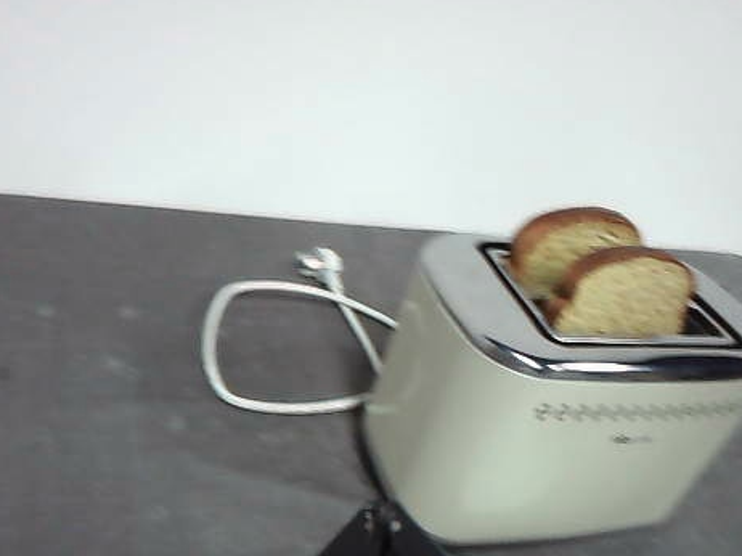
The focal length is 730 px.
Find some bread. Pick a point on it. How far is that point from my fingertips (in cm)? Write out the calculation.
Where the fingertips would meet: pixel (381, 525), depth ≈ 13.3 cm
Bread: pixel (559, 237), depth ≈ 47.6 cm
Ahead = object depth - fingertip depth = 47.6 - 13.3 = 34.3 cm
Right of the fingertips ≈ 11.6 cm
Down from the fingertips ≈ -11.9 cm
Distance = sqrt(ahead^2 + right^2 + down^2) = sqrt(34.3^2 + 11.6^2 + (-11.9)^2) = 38.1 cm
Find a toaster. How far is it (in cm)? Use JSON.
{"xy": [509, 429], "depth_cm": 43.8}
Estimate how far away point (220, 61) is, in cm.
71.7
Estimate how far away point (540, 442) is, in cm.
44.9
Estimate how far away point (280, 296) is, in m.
0.717
